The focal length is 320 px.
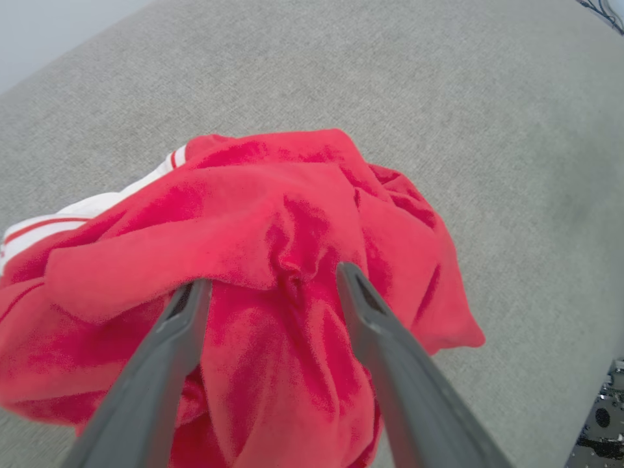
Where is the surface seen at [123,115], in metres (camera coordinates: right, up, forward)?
(-0.135, 0.086, 0.212)

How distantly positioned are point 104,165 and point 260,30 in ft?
0.570

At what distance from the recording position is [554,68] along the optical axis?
0.323 meters

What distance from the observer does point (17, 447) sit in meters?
0.140

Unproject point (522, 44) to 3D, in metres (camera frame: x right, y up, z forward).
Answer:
(0.210, 0.189, 0.326)

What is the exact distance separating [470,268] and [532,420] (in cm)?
10.6

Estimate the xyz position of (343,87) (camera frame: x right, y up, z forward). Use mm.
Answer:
(24, 117, 254)

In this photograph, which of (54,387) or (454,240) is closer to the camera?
(54,387)

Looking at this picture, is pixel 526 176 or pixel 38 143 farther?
pixel 526 176

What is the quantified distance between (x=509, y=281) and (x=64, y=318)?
0.262m

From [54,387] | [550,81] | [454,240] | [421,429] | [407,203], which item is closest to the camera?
[421,429]

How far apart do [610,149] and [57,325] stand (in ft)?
1.407

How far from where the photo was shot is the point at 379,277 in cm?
13.1

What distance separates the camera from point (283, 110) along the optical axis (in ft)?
0.768

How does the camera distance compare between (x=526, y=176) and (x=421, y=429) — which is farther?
(x=526, y=176)

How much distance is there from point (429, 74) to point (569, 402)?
26.9 cm

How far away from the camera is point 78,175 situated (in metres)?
0.190

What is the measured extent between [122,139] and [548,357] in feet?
1.091

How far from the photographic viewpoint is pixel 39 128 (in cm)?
20.0

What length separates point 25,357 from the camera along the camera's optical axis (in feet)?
0.311

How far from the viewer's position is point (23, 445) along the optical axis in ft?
0.462

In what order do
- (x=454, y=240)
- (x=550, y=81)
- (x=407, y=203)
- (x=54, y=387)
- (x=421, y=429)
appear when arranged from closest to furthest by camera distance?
(x=421, y=429)
(x=54, y=387)
(x=407, y=203)
(x=454, y=240)
(x=550, y=81)

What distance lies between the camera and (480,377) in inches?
8.42
